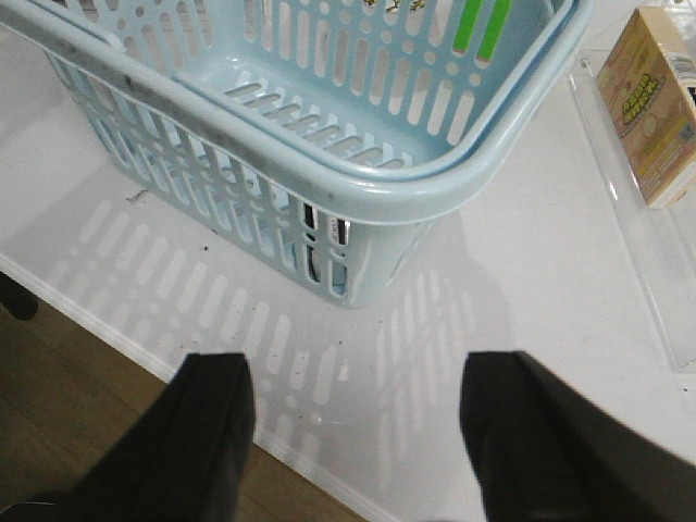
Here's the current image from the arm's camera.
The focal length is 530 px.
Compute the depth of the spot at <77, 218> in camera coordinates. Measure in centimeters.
around 41.6 centimeters

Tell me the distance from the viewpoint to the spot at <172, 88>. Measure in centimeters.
around 23.2 centimeters

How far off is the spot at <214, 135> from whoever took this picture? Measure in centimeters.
around 23.3 centimeters

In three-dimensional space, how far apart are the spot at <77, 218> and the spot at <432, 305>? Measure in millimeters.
around 279 millimeters

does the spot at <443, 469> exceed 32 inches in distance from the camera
no

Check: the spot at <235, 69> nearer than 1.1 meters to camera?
yes

